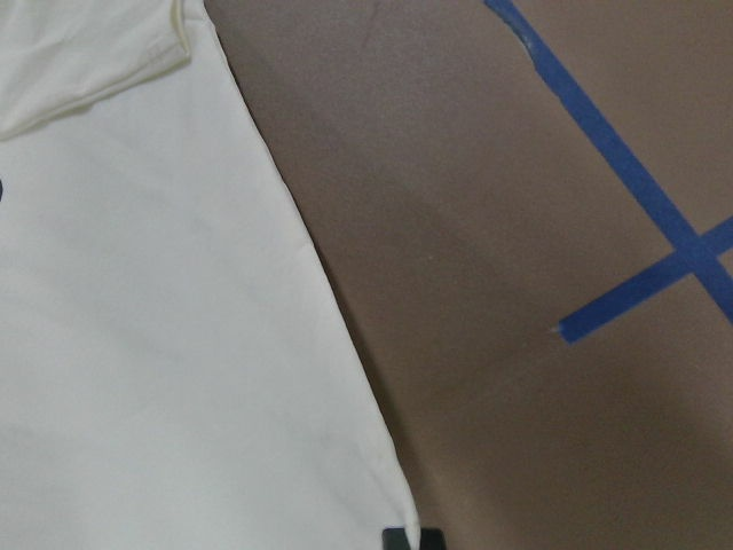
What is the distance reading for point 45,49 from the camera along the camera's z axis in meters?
0.297

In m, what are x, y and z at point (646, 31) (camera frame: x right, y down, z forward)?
(0.117, -0.102, 0.222)

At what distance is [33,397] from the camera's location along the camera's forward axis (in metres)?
0.270

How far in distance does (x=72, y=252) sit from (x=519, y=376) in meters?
0.230

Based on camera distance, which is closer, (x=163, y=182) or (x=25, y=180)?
(x=163, y=182)

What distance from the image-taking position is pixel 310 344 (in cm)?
23.7

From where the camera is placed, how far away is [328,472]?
0.726 ft

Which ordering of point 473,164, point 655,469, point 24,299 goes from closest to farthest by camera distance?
point 655,469, point 473,164, point 24,299

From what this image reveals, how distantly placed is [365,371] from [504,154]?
0.112m

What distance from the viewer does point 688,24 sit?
0.218 metres

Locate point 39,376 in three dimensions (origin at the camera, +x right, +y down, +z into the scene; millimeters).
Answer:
(-169, 53, 271)

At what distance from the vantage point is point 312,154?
0.827 feet

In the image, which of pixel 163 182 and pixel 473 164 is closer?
pixel 473 164

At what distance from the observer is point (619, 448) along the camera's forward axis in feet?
0.667

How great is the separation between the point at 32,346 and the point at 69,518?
88mm

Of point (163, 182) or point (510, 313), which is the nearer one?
point (510, 313)

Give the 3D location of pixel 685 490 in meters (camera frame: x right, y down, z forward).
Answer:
(0.118, 0.081, 0.196)

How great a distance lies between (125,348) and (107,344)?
11 millimetres

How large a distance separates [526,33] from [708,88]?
0.077 meters

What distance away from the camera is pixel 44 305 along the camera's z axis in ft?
0.906

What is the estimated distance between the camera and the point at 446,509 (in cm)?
21.6

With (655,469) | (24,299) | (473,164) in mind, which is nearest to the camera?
(655,469)

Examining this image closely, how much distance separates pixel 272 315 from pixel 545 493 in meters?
0.137
